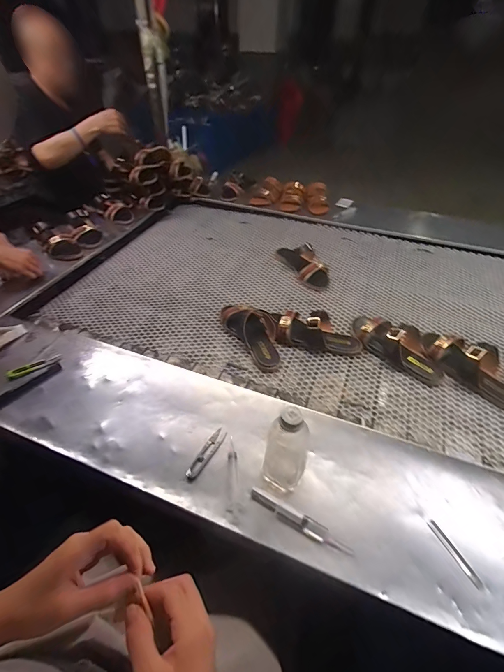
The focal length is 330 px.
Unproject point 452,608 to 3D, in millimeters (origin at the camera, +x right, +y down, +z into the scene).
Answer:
(258, 349, 418)

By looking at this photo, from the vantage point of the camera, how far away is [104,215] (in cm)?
122.7

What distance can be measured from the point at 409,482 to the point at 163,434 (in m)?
0.425

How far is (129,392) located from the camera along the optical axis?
0.665 meters

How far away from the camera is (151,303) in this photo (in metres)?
0.949

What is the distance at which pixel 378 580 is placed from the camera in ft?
1.439

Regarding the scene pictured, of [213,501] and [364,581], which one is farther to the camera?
[213,501]

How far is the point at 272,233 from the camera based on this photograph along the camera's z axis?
4.278 feet

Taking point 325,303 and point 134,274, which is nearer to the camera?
point 325,303

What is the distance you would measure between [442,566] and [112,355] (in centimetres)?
70.2

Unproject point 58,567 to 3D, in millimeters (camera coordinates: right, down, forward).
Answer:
(-189, 226, 319)

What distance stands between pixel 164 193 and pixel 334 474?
1.231 m

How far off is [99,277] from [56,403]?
53.3cm

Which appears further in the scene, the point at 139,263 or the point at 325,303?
the point at 139,263

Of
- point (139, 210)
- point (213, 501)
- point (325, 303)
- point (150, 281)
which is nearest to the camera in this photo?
point (213, 501)

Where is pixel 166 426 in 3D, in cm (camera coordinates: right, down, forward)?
(-15.9, 16.9, 60.8)

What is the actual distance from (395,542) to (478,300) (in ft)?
2.448

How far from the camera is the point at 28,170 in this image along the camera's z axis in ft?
4.890

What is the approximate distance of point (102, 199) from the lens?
4.016 feet

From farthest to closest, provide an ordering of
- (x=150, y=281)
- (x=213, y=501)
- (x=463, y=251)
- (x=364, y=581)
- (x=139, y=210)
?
(x=139, y=210), (x=463, y=251), (x=150, y=281), (x=213, y=501), (x=364, y=581)

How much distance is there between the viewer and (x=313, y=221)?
4.189ft

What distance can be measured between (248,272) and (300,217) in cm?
42.8

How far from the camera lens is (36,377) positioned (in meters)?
0.676
